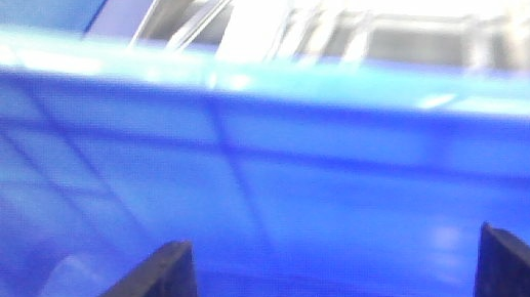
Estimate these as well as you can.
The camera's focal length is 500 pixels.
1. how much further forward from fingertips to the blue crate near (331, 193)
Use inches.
3.2
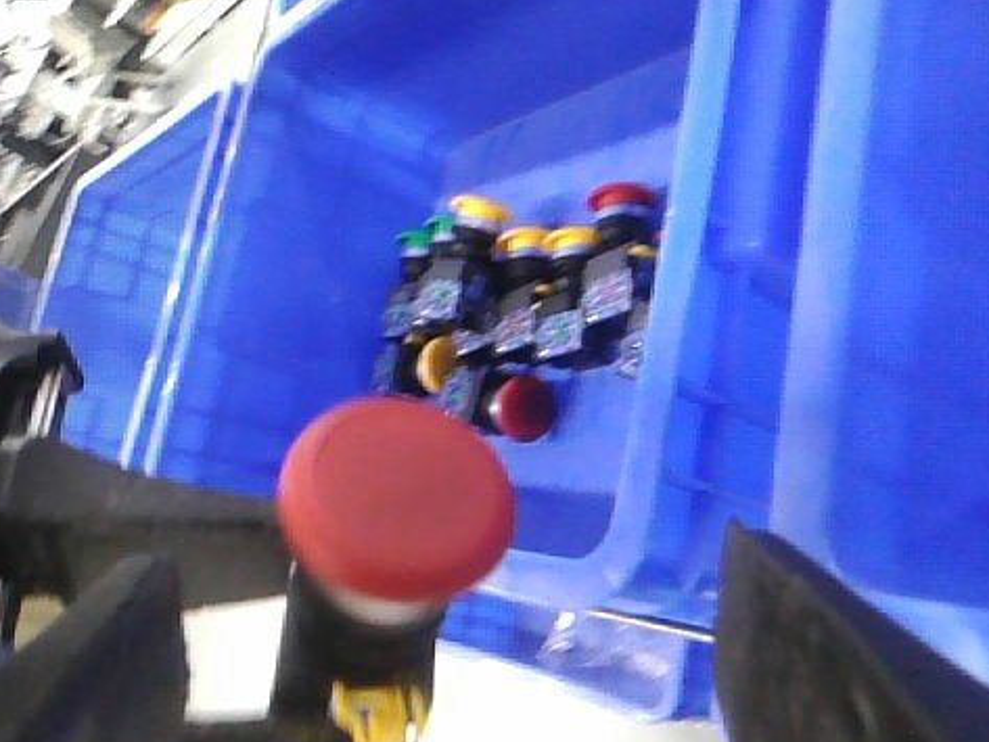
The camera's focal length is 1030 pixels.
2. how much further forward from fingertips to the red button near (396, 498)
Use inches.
1.8
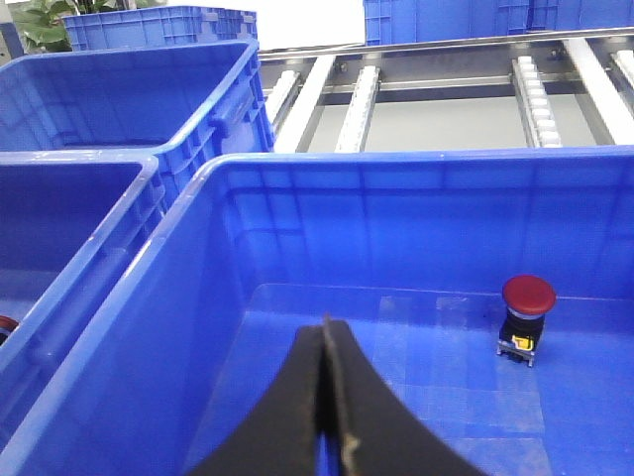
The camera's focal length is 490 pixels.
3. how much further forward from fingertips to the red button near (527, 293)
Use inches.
9.9
